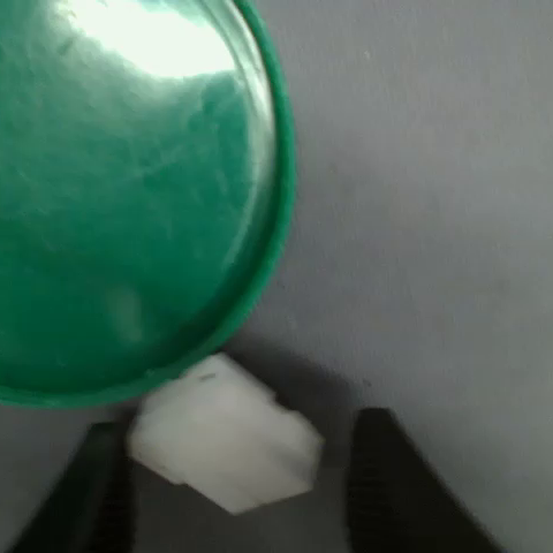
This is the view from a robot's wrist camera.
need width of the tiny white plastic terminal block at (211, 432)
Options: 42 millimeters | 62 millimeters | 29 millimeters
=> 29 millimeters
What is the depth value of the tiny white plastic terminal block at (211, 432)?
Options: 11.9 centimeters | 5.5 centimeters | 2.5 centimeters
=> 11.9 centimeters
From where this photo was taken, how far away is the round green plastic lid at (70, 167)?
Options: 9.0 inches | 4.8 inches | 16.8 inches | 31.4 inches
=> 4.8 inches
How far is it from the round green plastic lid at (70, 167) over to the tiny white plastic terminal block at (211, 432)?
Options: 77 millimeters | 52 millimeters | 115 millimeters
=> 52 millimeters
